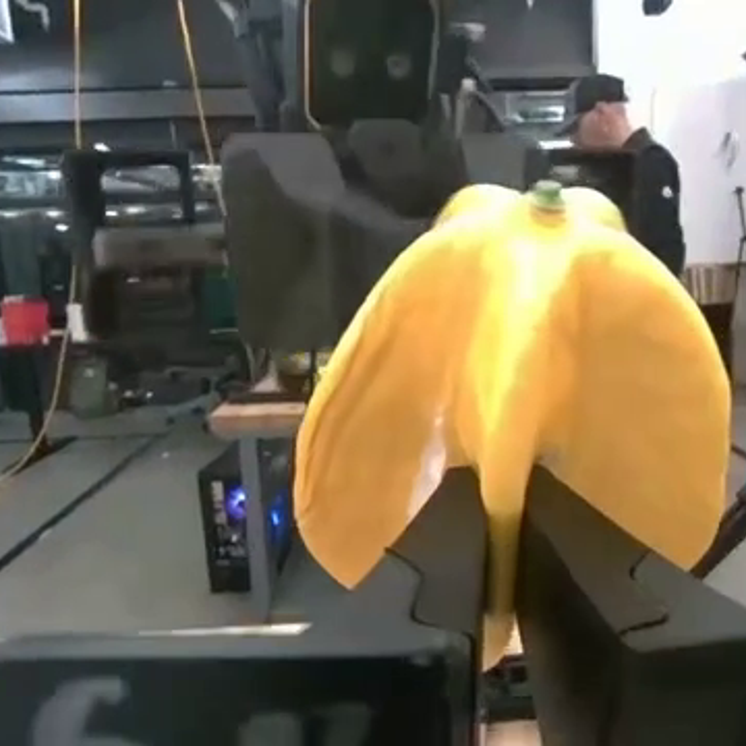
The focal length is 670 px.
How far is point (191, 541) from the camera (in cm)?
302.0
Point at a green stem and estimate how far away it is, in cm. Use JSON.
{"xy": [546, 197], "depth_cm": 10.5}
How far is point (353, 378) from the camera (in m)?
0.11
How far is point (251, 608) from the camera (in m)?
2.42
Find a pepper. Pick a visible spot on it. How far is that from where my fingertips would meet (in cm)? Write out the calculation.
Where the fingertips would meet: at (504, 496), depth ~ 11.0 cm
Pepper: at (498, 355), depth ~ 9.8 cm
Ahead = object depth - fingertip depth = 9.8 - 11.0 = -1.2 cm
Right of the fingertips ~ -0.2 cm
Down from the fingertips ~ -2.3 cm
Distance = sqrt(ahead**2 + right**2 + down**2) = sqrt((-1.2)**2 + (-0.2)**2 + (-2.3)**2) = 2.6 cm
